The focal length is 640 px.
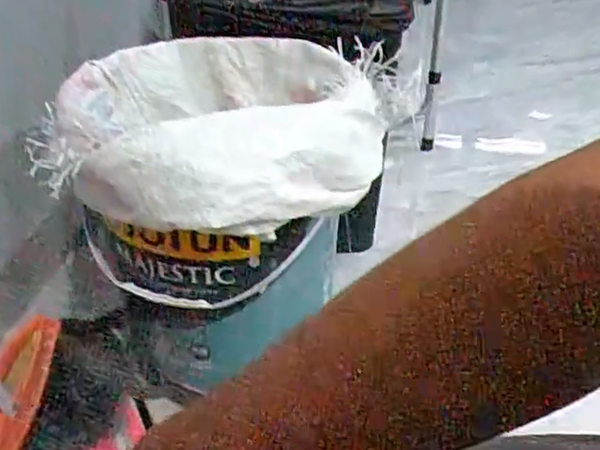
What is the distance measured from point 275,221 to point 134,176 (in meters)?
0.129

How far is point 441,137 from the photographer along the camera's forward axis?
4.543 ft

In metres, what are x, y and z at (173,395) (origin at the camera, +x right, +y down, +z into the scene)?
(-0.158, 0.214, 0.800)

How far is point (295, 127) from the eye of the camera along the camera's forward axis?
57.8cm

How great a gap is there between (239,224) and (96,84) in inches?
10.75

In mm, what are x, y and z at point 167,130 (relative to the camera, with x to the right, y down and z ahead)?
(-116, -83, 562)

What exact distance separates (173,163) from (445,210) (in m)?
0.776

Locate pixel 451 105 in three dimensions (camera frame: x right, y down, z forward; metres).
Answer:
(0.346, -0.274, 1.462)

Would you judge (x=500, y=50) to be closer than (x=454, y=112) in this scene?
No

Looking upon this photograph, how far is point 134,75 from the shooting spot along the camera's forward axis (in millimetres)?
755

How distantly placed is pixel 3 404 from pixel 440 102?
107.7 cm

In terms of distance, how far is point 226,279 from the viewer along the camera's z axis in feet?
2.127

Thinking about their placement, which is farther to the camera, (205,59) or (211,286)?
(205,59)

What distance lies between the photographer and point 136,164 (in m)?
0.548

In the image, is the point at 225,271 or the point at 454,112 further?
the point at 454,112

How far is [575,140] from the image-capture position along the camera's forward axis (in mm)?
1442

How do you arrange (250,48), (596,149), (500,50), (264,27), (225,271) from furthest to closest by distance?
(500,50), (264,27), (250,48), (225,271), (596,149)

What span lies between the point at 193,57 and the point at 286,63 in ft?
0.391

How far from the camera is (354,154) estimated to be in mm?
626

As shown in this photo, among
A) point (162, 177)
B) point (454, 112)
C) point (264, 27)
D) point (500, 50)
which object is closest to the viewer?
point (162, 177)

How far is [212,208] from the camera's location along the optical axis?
0.547 metres

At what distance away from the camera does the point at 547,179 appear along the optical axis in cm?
26.8

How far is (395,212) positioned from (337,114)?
62.8 cm
